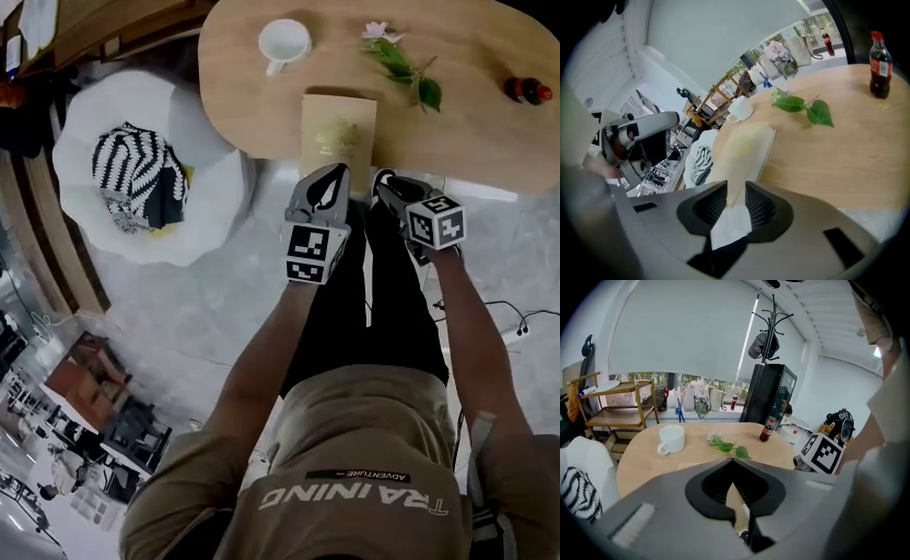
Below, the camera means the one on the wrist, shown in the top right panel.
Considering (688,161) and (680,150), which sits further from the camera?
(680,150)

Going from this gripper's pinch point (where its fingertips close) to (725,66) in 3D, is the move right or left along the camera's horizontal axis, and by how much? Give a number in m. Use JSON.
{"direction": "left", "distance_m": 0.140}

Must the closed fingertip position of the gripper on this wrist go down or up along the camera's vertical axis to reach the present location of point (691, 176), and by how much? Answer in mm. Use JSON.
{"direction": "down", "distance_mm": 424}

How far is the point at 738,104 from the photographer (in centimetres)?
33.3

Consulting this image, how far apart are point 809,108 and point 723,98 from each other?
1.18 metres

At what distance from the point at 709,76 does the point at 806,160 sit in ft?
4.92

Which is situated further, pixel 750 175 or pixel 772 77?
pixel 772 77

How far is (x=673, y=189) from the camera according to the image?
1.58 meters

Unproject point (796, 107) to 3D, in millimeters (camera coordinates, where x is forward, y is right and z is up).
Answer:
(192, 167, 92)

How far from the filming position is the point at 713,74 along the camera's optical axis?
3.296ft

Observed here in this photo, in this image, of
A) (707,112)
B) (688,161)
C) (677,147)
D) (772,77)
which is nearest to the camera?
(772,77)

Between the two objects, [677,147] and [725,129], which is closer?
[725,129]

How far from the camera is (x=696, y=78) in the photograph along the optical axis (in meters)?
1.14

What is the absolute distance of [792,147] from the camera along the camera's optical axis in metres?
0.17

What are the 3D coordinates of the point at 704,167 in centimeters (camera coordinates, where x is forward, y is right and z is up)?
(88.6, -37.4, -31.1)

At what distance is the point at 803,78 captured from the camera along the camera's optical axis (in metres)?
0.26

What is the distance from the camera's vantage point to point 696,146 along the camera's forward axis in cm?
106.7

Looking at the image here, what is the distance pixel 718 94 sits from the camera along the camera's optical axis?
1105 millimetres

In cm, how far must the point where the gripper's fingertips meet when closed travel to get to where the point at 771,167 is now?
11.4

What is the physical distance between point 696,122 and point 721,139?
3.201 feet

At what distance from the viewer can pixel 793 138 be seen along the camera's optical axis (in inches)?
6.99

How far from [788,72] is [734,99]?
63.4 cm

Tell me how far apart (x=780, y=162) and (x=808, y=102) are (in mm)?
204

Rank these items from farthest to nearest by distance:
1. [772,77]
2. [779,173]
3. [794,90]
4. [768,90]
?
[772,77] > [768,90] > [794,90] > [779,173]

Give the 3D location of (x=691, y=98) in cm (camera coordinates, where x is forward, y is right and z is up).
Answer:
(126.9, -81.2, 73.4)

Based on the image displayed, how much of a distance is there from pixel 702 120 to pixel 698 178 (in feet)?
2.83

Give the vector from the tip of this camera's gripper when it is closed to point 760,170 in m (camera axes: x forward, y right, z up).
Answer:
(0.083, 0.066, -0.019)
